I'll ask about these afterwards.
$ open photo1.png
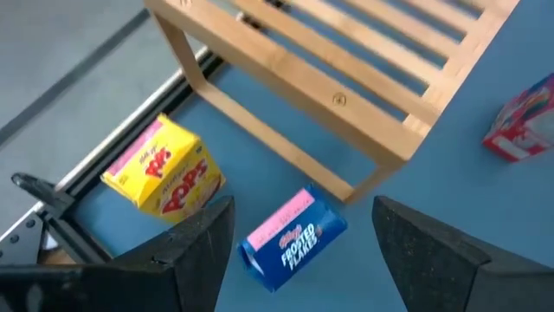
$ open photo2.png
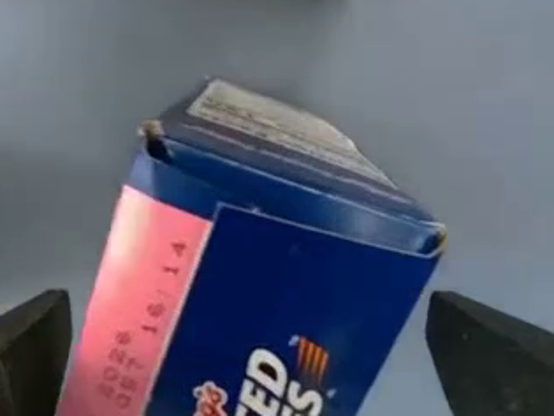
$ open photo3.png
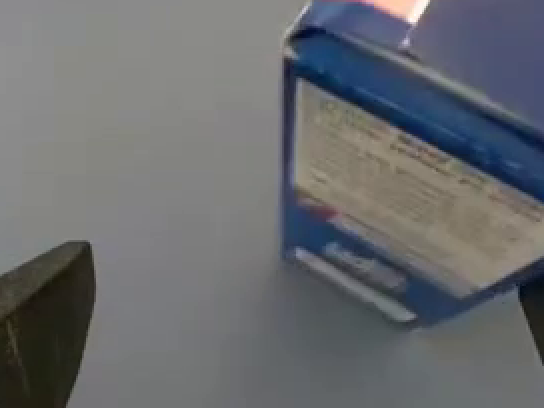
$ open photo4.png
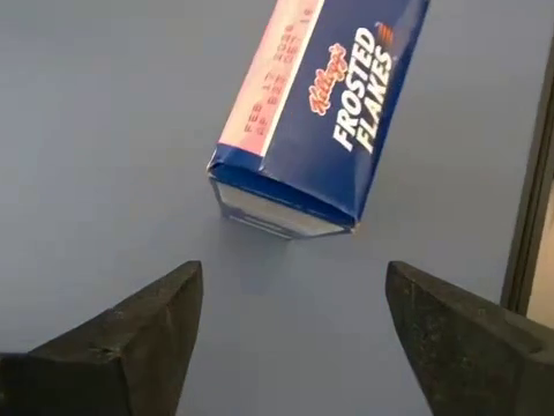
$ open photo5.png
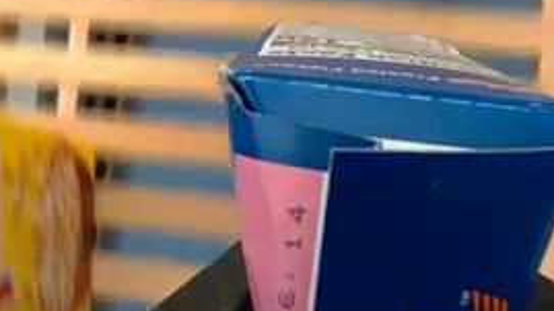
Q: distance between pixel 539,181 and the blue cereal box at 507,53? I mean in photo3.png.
1.5 centimeters.
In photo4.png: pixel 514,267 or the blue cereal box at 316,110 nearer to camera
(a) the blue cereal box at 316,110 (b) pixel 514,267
a
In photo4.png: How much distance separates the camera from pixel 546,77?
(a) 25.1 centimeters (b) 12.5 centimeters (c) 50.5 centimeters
a
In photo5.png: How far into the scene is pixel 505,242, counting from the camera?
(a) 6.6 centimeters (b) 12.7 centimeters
a
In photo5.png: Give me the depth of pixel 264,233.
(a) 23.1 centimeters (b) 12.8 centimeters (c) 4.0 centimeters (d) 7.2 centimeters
d
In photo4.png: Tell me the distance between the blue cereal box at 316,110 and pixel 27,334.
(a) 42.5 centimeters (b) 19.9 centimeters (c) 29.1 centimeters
b
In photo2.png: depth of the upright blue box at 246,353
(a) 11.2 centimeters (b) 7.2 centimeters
b
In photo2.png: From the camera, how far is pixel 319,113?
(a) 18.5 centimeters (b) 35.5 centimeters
a
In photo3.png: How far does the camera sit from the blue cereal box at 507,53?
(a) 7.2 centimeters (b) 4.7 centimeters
a
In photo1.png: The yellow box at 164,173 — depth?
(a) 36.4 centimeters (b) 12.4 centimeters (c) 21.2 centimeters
c
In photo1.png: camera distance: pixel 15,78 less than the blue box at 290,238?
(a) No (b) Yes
a
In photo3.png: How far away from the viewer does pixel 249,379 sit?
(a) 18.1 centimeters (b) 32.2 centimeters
a
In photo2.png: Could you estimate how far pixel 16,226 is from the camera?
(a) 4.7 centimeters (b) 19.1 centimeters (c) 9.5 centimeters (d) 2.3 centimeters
b
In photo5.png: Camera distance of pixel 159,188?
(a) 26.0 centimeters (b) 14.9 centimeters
a
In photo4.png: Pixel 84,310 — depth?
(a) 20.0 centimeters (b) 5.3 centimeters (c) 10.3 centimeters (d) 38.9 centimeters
a
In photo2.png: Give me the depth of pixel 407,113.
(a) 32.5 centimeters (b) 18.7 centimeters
b
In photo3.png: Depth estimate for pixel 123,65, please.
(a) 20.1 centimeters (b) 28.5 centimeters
a
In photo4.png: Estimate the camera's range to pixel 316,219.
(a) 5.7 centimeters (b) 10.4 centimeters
b
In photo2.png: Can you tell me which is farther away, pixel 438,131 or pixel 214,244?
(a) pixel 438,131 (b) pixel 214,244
a
